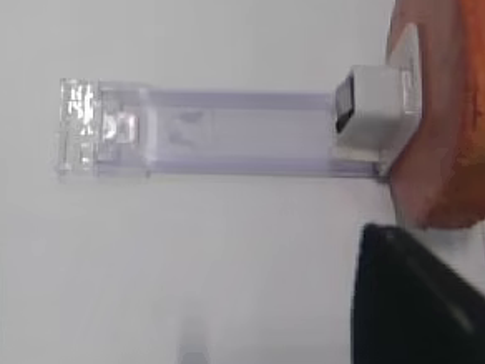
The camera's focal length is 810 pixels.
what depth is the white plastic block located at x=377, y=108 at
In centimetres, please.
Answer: 27.9 centimeters
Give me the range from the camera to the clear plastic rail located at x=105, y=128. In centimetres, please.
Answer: 32.4 centimeters
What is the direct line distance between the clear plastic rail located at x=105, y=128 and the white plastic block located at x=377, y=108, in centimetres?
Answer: 10.7 centimeters
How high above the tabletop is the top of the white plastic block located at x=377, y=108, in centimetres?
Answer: 5.5 centimeters
